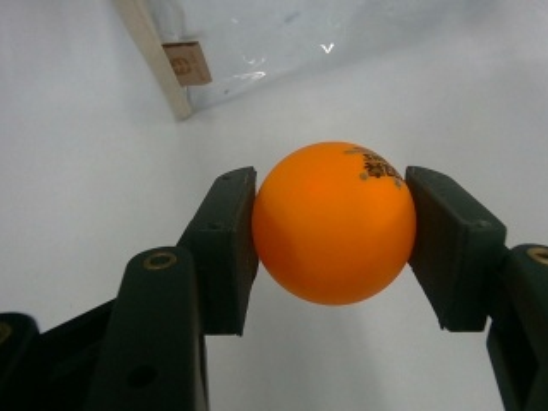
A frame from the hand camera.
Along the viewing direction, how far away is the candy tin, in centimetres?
candy tin not found
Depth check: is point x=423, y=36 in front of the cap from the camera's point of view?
not in view
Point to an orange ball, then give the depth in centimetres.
x=333, y=223, 8.3 cm
